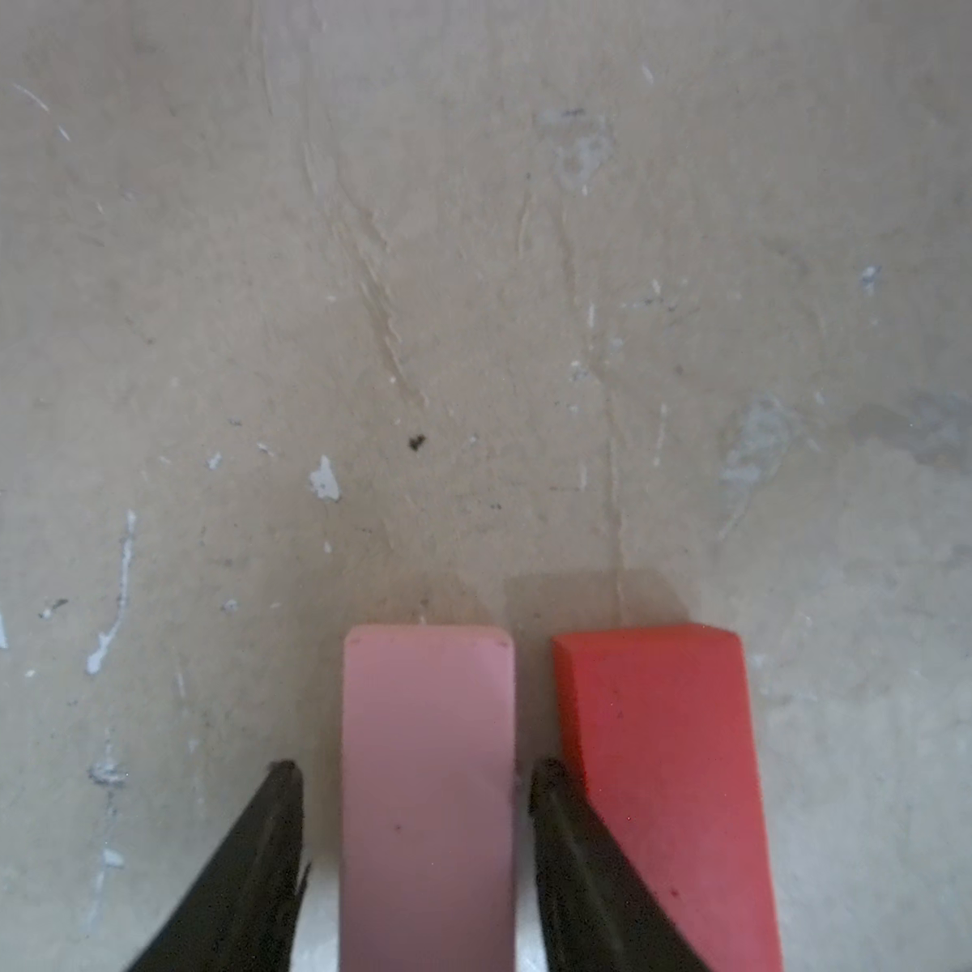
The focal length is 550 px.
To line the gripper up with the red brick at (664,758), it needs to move 4 cm to the right.
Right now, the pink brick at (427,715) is 2 cm from the gripper tips.
